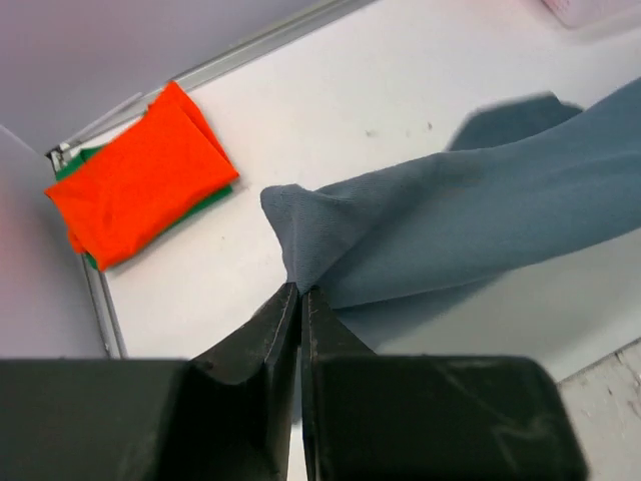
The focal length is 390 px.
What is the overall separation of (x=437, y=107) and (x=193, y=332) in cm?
51.3

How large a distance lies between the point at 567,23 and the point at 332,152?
450 millimetres

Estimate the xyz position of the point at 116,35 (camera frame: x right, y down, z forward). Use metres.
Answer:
(-0.322, -0.340, 0.623)

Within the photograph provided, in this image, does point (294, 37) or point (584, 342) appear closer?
point (584, 342)

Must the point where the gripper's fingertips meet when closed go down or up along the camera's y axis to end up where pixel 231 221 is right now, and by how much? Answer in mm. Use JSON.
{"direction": "up", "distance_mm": 56}

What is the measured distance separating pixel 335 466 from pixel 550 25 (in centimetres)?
82.8

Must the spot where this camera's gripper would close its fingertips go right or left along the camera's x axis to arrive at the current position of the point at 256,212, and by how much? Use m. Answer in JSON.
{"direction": "left", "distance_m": 0.087}

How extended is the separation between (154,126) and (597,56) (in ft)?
2.324

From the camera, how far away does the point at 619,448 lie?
0.443 metres

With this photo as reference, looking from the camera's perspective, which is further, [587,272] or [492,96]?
[492,96]

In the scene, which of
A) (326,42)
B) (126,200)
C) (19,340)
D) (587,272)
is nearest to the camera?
(19,340)

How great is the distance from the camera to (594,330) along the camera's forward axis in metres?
0.488

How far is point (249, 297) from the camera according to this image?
0.568 meters

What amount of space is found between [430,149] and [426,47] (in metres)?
0.207

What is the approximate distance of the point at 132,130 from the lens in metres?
0.617

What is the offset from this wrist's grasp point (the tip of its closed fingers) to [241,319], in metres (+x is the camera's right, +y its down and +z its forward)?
(-0.101, 0.086, 0.409)

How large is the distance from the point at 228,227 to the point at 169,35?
1.175 ft

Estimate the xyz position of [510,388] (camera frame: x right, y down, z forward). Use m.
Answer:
(0.016, 0.012, 0.033)

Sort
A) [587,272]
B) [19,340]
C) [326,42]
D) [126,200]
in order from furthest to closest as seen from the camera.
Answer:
[326,42], [126,200], [587,272], [19,340]

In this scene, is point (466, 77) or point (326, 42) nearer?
point (466, 77)

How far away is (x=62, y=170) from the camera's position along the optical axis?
2.228 feet

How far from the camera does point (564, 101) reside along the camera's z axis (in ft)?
1.962

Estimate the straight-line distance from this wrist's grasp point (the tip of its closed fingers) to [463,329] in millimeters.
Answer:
422

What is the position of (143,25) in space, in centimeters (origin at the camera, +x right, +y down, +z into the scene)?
(-28.2, -36.1, 63.1)

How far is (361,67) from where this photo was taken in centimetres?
67.8

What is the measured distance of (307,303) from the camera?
0.121 meters

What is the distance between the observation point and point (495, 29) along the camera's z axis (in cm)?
66.3
